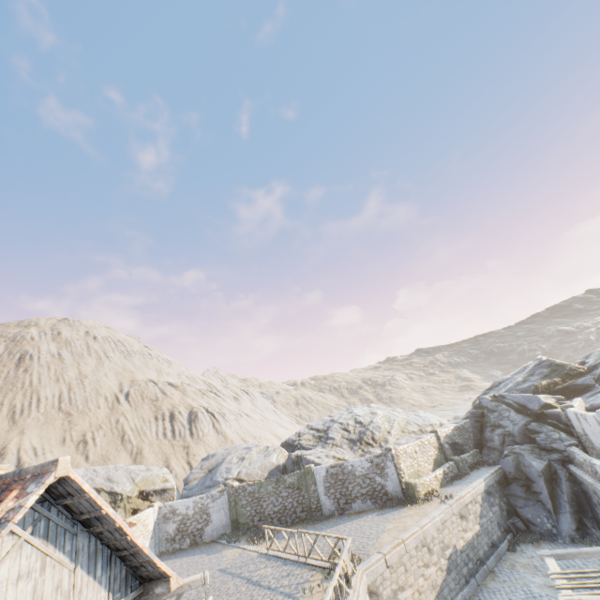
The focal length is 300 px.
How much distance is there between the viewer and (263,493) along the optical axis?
2181 cm

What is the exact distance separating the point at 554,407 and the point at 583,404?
99.5 inches

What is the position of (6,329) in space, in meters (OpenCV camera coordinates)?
(-69.74, 7.01, 71.19)

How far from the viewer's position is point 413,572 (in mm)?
13172

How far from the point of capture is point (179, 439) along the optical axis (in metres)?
47.7

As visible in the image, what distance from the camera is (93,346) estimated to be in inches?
2857

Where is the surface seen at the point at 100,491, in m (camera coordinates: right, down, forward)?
(-15.51, 14.93, 23.36)

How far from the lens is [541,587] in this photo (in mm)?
13664

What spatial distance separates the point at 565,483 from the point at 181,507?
2554cm

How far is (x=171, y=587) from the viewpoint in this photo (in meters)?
6.82

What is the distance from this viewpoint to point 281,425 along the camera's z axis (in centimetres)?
7912

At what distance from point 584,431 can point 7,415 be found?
67.1 m

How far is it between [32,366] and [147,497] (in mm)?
51463

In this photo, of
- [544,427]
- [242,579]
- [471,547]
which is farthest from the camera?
[544,427]

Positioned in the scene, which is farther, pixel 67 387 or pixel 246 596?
pixel 67 387

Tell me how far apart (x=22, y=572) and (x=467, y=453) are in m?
27.5

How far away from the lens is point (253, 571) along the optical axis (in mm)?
14547

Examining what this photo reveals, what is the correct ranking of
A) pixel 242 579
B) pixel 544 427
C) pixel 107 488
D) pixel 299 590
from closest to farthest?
1. pixel 299 590
2. pixel 242 579
3. pixel 544 427
4. pixel 107 488

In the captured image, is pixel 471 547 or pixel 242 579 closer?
pixel 242 579

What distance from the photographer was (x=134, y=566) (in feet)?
22.4

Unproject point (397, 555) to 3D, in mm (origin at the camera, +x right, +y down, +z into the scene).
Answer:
(4197, 11050, 12977)

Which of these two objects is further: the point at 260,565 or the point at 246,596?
the point at 260,565

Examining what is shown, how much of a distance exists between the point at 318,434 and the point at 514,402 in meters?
17.7
